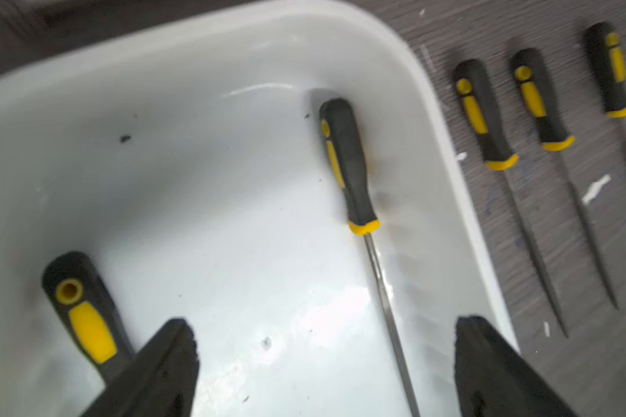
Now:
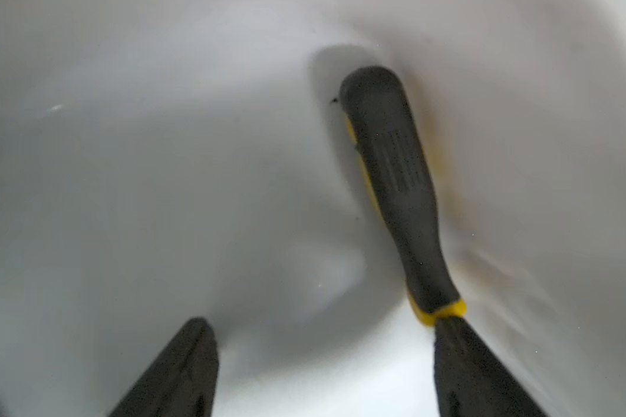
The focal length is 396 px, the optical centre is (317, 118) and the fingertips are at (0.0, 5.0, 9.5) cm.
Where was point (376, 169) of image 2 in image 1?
[338, 149]
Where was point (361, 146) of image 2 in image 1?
[331, 137]
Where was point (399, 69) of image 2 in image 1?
[349, 99]
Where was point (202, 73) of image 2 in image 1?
[248, 103]
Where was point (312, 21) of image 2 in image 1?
[306, 78]
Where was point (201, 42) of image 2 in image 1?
[248, 90]
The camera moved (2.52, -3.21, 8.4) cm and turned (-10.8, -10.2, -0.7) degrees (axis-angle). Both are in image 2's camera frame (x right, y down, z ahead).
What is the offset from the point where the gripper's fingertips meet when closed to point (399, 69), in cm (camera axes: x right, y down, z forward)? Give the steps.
Same point in image 1: (349, 99)
Lens distortion: small
Without the rotation = (349, 99) rotated by (10.8, 10.2, 0.7) degrees = (425, 21)
Shift in y = 21 - 69 = -48 px
Pixels from centre = 21 - 118 = -97 px
Depth = (focal length * move down - pixels from centre * move ahead) / shift = (396 * (-3.21) - (-97) * 8.4) / (-48) = (-1271.16 - (-814.8)) / (-48) = -456.36 / (-48) = 9.5 cm
Right of the camera = (x - centre x) * depth / focal length = (399 - 317) * 9.5 / 396 = 2.0 cm
Down from the camera = (y - centre y) * depth / focal length = (69 - 118) * 9.5 / 396 = -1.2 cm
Offset = (right, down, depth) - fingertips = (2.0, -1.2, 9.5) - (0.0, 5.0, 9.5) = (2.0, -6.2, 0.0) cm
Between the fingers? no
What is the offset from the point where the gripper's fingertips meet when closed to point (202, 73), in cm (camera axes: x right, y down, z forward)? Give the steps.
Same point in image 1: (248, 103)
Lens distortion: small
Without the rotation = (248, 103) rotated by (10.8, 10.2, 0.7) degrees = (319, 27)
Shift in x = 319 - 202 = 117 px
Pixels from centre = 319 - 317 = 2 px
Depth = (focal length * move right - pixels from centre * move ahead) / shift = (396 * 2.52 - 2 * 8.4) / 117 = (997.92 - 16.8) / 117 = 981.12 / 117 = 8.4 cm
Right of the camera = (x - centre x) * depth / focal length = (202 - 317) * 8.4 / 396 = -2.4 cm
Down from the camera = (y - centre y) * depth / focal length = (73 - 118) * 8.4 / 396 = -1.0 cm
Offset = (right, down, depth) - fingertips = (-2.4, -1.0, 8.4) - (0.0, 5.0, 9.5) = (-2.4, -6.0, -1.1) cm
Between the fingers? no
